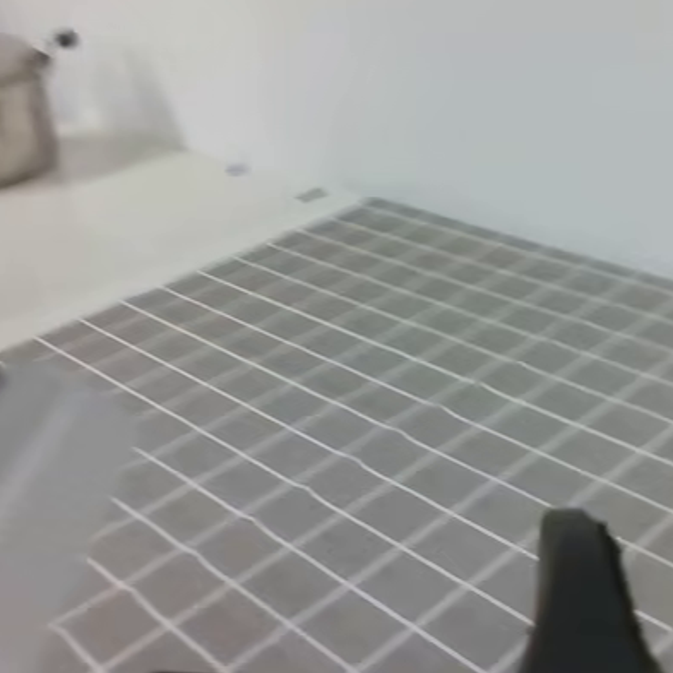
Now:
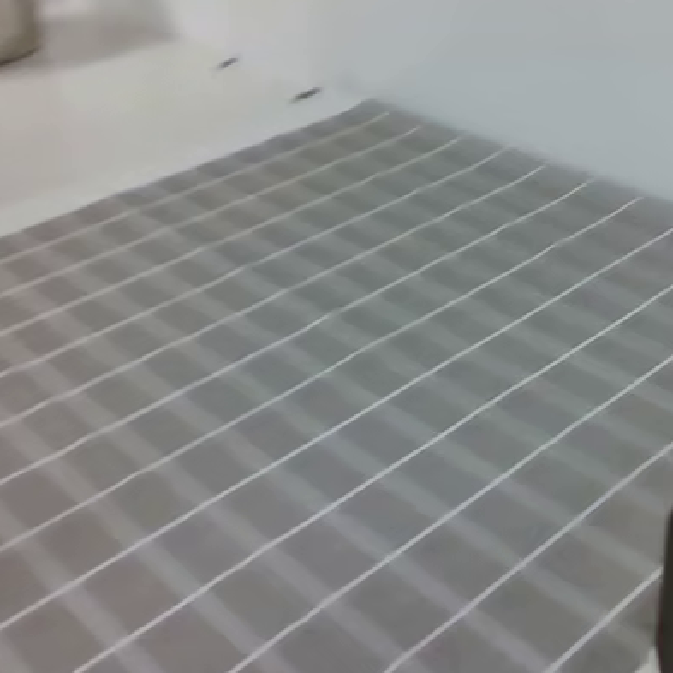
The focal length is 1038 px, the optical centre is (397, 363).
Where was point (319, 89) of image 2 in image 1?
[321, 190]
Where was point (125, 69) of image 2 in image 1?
[137, 180]
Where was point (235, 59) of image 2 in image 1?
[244, 165]
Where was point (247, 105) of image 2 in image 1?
[252, 207]
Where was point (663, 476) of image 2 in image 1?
[661, 538]
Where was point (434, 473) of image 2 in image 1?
[438, 545]
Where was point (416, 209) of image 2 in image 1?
[416, 296]
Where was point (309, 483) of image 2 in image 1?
[317, 560]
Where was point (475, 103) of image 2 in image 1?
[468, 195]
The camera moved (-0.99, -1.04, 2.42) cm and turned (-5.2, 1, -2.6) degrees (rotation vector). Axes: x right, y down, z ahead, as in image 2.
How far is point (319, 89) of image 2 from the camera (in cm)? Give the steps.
Same point in image 1: (321, 190)
Lens distortion: small
With the camera's turn undone = (321, 190) rotated by (5.2, -1, 2.6) degrees = (311, 87)
Disparity in x = 311 - 319 = -8 px, too small to triangulate
Estimated depth: about 105.5 cm
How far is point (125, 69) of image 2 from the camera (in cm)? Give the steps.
Same point in image 1: (137, 180)
Lens distortion: small
With the camera's turn undone = (137, 180) rotated by (5.2, -1, 2.6) degrees = (123, 68)
Disparity in x = 123 - 125 = -2 px, too small to triangulate
Estimated depth: about 114.4 cm
